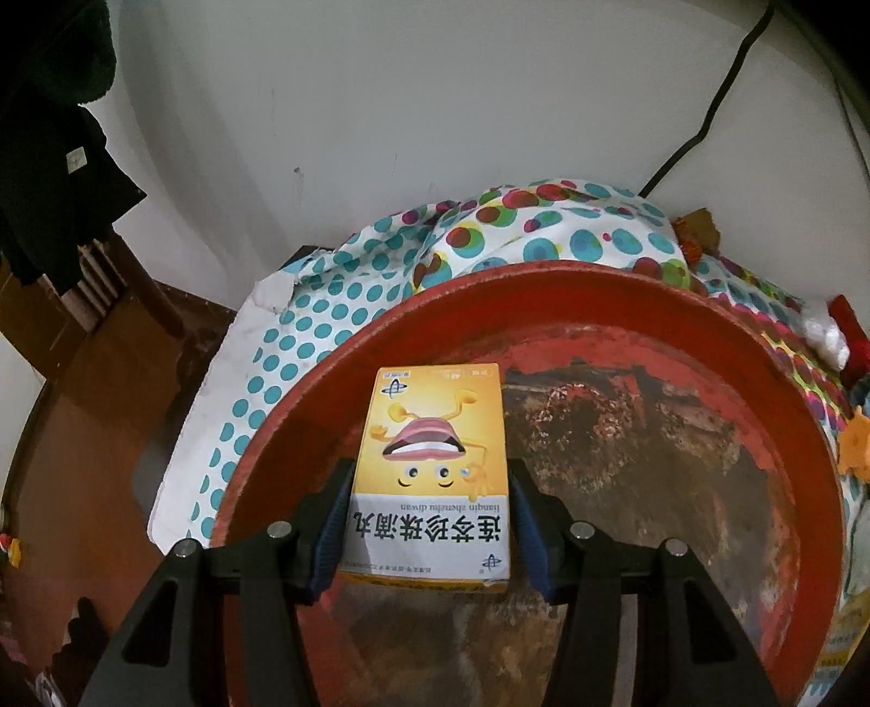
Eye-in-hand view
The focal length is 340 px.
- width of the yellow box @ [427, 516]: 5 cm.
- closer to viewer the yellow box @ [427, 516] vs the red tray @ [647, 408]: The yellow box.
